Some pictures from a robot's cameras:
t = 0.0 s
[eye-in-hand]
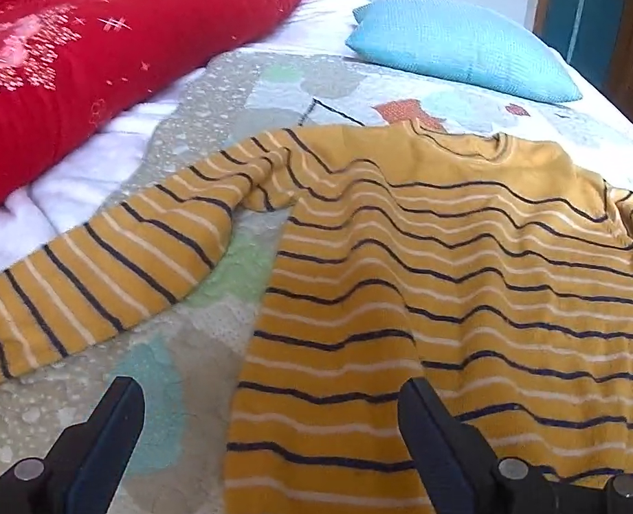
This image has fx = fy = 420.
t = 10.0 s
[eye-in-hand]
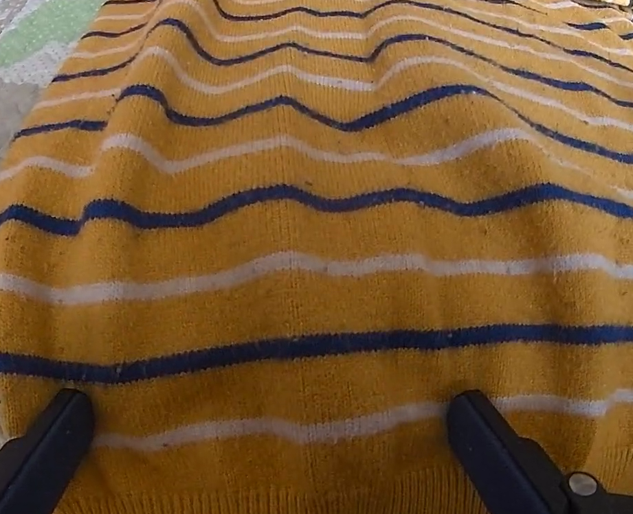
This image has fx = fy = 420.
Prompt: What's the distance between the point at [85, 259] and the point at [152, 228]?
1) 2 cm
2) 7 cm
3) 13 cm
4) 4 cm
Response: 1) 2 cm

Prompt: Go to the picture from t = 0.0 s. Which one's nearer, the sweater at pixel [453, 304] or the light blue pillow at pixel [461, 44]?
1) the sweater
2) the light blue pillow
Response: 1) the sweater

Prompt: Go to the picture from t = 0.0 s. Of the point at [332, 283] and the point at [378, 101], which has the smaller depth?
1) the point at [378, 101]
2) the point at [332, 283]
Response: 2) the point at [332, 283]

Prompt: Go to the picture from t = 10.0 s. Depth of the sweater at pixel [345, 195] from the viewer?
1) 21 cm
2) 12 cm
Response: 2) 12 cm

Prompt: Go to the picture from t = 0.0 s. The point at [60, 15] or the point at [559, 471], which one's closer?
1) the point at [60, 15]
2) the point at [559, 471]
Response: 2) the point at [559, 471]

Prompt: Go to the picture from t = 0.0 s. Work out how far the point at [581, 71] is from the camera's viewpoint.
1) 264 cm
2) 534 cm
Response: 1) 264 cm

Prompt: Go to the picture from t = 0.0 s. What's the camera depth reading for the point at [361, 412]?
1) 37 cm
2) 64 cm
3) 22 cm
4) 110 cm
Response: 3) 22 cm

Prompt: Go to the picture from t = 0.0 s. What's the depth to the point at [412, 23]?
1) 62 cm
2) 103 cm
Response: 1) 62 cm

